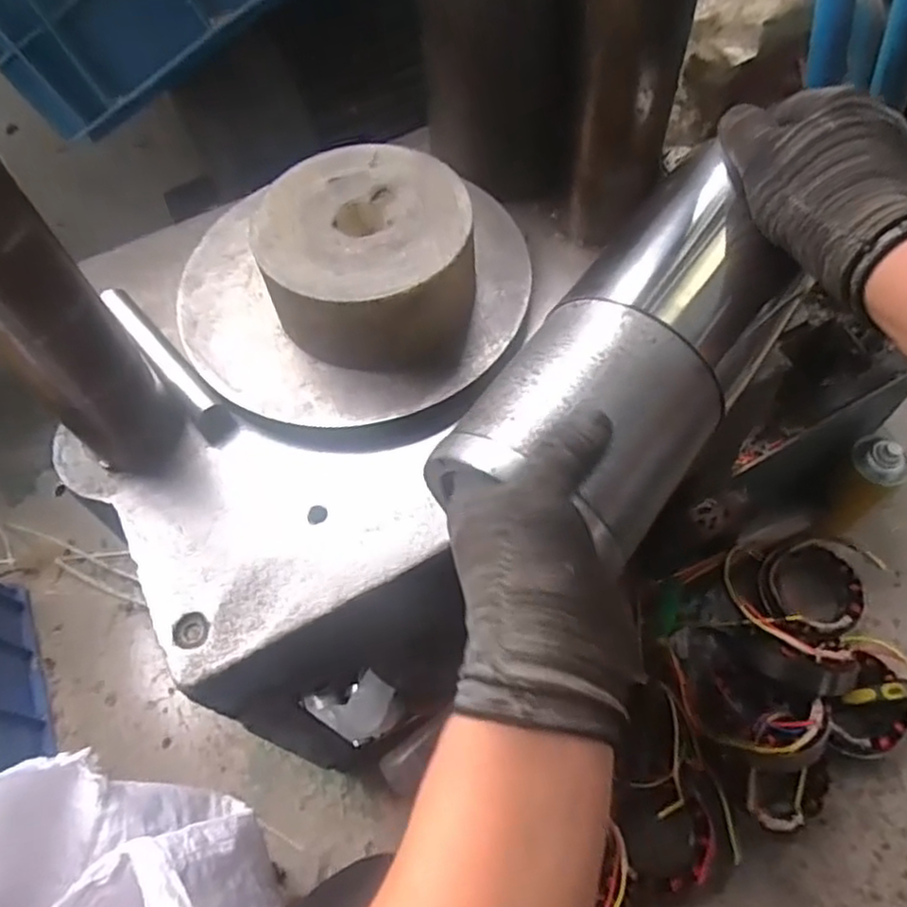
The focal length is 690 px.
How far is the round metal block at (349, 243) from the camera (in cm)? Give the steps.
Endpoints: (251, 251), (475, 252)
Physical span ≈ 15.7 cm
Span in pixels = √((475 − 251)² + (252 − 251)²) = 224 px
Distance = focal length × physical span ÷ span in pixels = 690 × 15.7 ÷ 224 = 48.4 cm
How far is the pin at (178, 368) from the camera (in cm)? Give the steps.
Endpoints: (116, 289), (230, 441)
Physical span ≈ 13.9 cm
Span in pixels = √((230 − 116)² + (441 − 289)²) = 190 px
Distance = focal length × physical span ÷ span in pixels = 690 × 13.9 ÷ 190 = 50.5 cm
